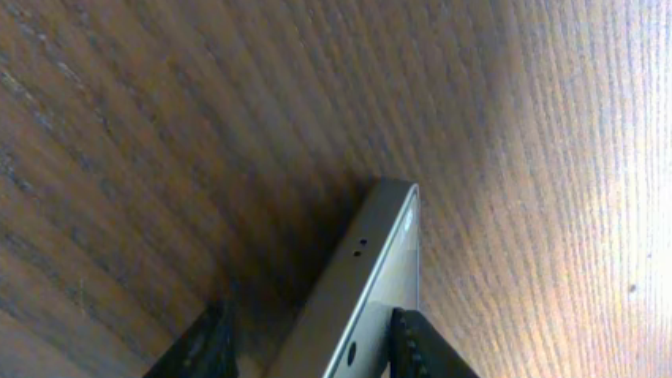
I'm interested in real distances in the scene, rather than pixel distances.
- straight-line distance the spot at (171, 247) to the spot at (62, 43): 3.7cm.
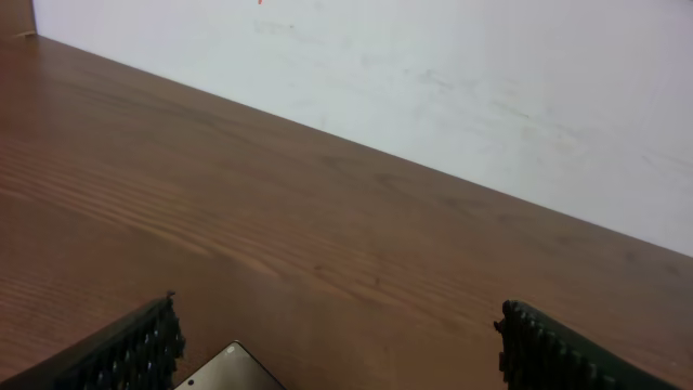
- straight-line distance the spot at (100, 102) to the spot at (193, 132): 12.6cm.
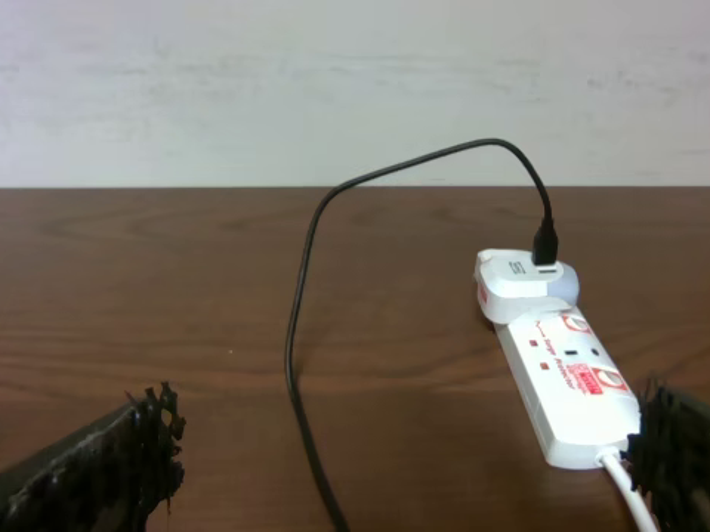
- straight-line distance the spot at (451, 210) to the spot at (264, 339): 28.2cm.
